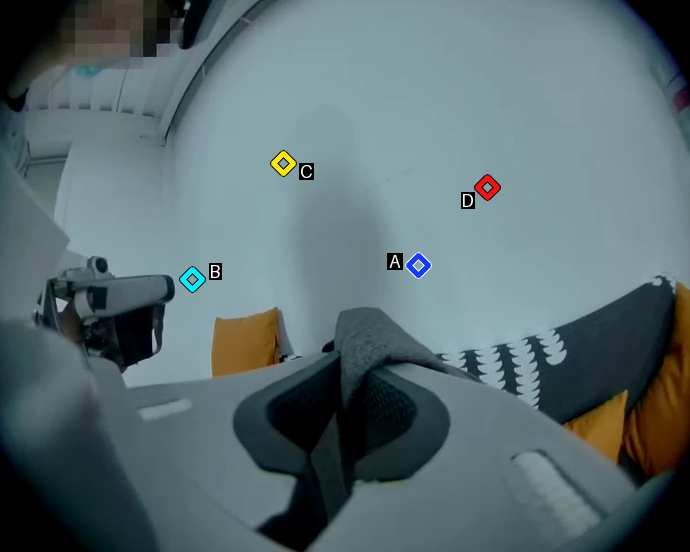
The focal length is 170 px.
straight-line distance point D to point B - 1.20 m
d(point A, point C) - 0.43 m
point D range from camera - 0.22 m
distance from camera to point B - 0.74 m
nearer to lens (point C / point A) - Point A
